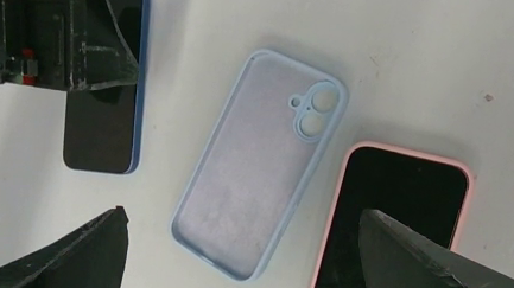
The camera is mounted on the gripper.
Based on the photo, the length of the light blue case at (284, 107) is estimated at 153 millimeters.
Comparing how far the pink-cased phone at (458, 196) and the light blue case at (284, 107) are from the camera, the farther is the light blue case.
